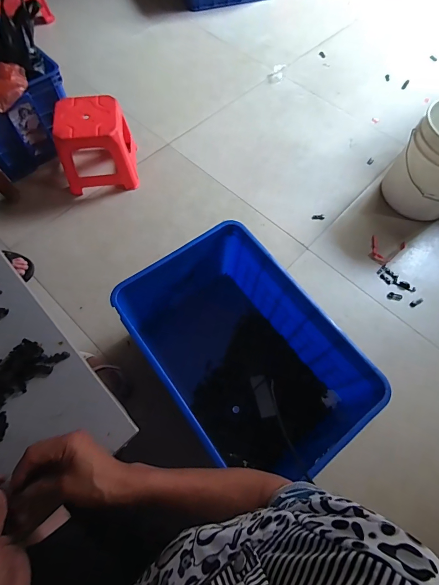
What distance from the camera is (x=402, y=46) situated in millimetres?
1983

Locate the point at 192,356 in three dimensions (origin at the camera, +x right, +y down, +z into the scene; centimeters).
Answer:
(-8.6, 20.7, 103.3)

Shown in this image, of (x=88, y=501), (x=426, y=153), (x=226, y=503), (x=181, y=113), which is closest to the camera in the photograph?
(x=88, y=501)

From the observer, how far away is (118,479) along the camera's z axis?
0.357 metres

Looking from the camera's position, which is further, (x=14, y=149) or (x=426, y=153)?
(x=14, y=149)

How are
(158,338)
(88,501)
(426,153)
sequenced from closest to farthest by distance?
1. (88,501)
2. (158,338)
3. (426,153)

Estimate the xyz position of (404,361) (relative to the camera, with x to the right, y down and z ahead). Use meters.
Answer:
(0.625, 0.233, 1.067)

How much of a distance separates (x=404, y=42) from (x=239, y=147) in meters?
1.552

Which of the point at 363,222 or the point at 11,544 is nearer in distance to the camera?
the point at 11,544

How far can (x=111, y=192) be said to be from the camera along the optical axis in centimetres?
135.2

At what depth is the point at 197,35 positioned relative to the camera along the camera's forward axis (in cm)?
184.8

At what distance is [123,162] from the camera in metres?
1.288

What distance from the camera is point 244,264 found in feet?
3.249

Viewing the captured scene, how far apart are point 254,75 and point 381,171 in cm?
90.0

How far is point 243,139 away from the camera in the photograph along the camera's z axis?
1510mm

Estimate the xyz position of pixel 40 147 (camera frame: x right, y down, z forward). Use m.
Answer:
(-0.765, -0.620, 1.335)

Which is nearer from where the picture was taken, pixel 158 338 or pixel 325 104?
pixel 158 338

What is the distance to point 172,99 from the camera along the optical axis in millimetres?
1609

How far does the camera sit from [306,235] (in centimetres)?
127.3

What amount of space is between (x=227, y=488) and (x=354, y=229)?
1.176 metres

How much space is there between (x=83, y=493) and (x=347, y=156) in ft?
5.382

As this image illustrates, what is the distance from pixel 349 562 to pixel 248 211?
1.239m

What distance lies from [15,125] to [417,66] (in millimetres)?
2215
